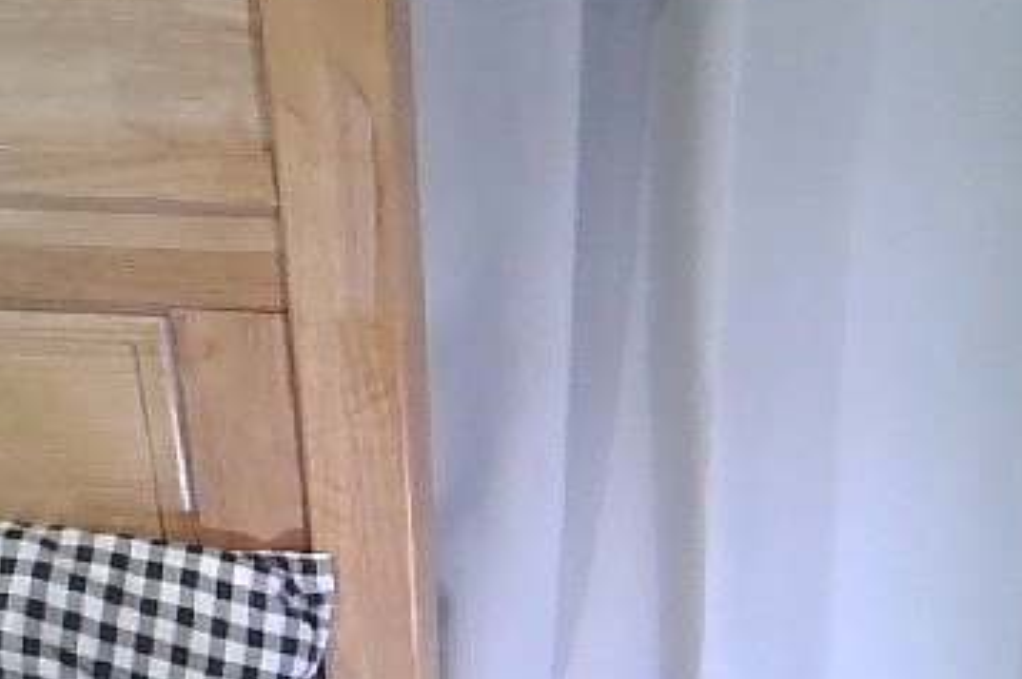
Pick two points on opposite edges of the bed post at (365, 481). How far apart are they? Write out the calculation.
Actual span ~ 7.2 cm
Opposite edges: (308, 485), (430, 478)
Apparent span = sqrt((430 - 308)**2 + (485 - 478)**2) = 122 px
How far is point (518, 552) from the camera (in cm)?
93.7
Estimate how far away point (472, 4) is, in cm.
81.8
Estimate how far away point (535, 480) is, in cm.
92.6
